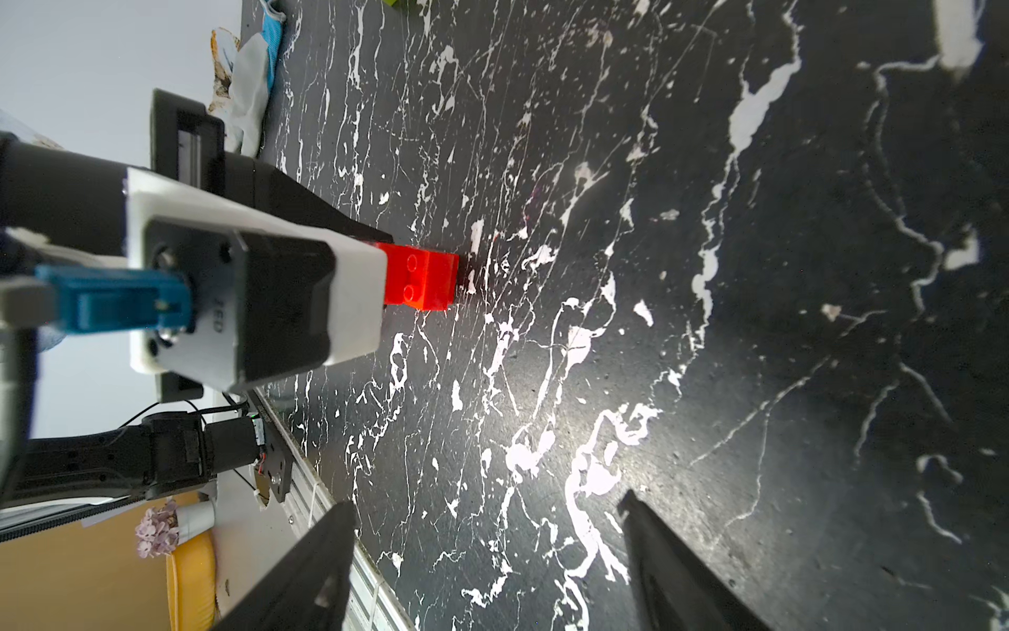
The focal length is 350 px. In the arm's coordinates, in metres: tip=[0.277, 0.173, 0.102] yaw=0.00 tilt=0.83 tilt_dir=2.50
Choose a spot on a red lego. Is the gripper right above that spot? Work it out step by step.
Red lego: at (422, 272)
Where the gripper would land: (624, 437)
Offset right in the image ≈ -0.099 m
Offset up in the image ≈ 0.075 m
Image right, in the arm's axes = (cos(yaw), sin(yaw)) = (cos(0.00), sin(0.00)) = (1.000, 0.000)
Image up, in the arm's axes = (-sin(yaw), cos(yaw)) = (0.000, 1.000)
Move = offset right · image right + offset up · image up = -0.099 · (1.000, 0.000) + 0.075 · (0.000, 1.000) = (-0.099, 0.075) m
Goal = tip + move = (0.277, 0.173) + (-0.099, 0.075) = (0.178, 0.248) m
Length of the move = √((-0.099)² + 0.075²) = 0.124 m
Lined up (within 0.02 m)? 0.124 ≥ 0.02, so no
